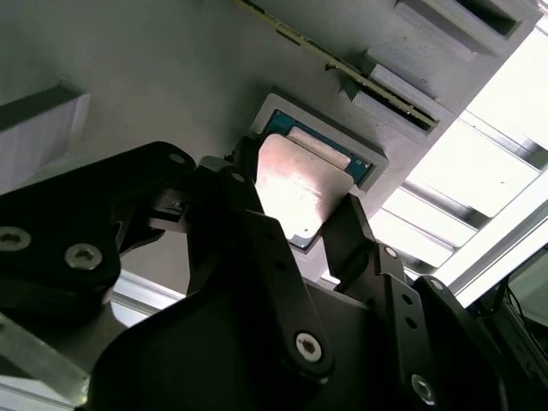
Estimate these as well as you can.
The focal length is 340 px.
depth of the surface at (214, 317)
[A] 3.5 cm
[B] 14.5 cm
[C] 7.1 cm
C
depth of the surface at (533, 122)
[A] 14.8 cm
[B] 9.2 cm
A
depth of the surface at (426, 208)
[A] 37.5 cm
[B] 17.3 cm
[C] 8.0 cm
B
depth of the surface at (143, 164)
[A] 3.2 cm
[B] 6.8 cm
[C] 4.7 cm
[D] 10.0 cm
D
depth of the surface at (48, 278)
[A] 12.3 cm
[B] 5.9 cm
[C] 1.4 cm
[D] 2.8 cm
B
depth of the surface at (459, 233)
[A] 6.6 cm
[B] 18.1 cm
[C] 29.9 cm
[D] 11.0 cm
B
